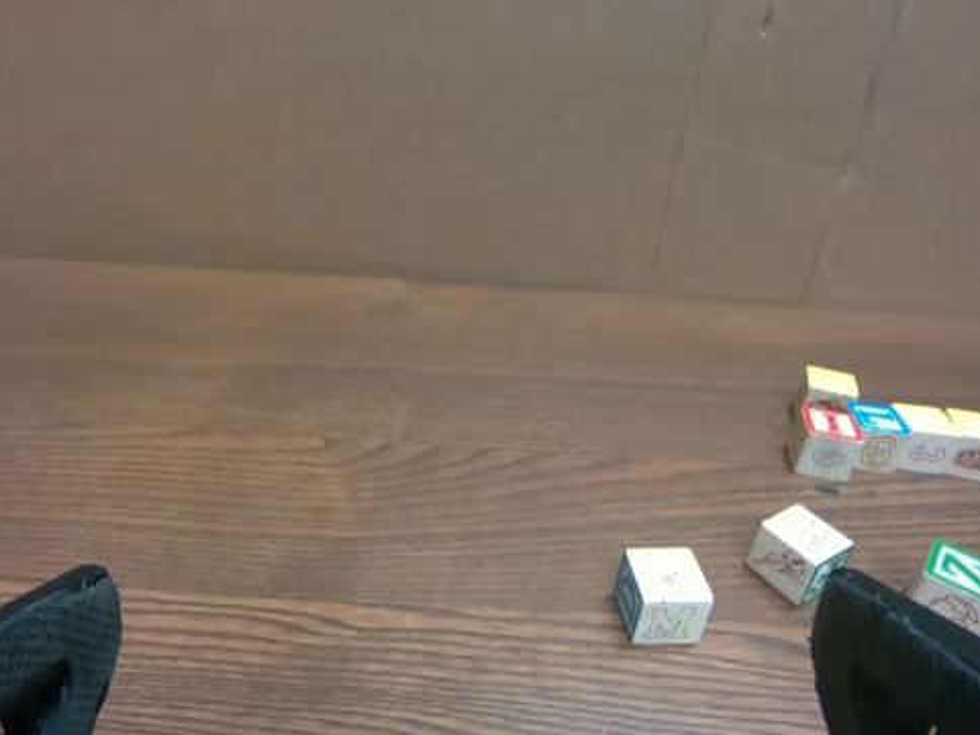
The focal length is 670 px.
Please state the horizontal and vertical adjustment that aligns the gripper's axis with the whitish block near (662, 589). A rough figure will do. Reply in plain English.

The alignment correction needed for the whitish block near (662, 589) in the gripper's frame is 87mm right and 132mm down.

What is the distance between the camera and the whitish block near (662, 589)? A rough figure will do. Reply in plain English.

The camera is 277mm from the whitish block near (662, 589).

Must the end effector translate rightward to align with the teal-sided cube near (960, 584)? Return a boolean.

True

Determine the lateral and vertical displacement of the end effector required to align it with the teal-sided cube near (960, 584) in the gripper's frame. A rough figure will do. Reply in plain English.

To line the gripper up with the teal-sided cube near (960, 584) in its own frame, it should move 220mm right and 138mm down.

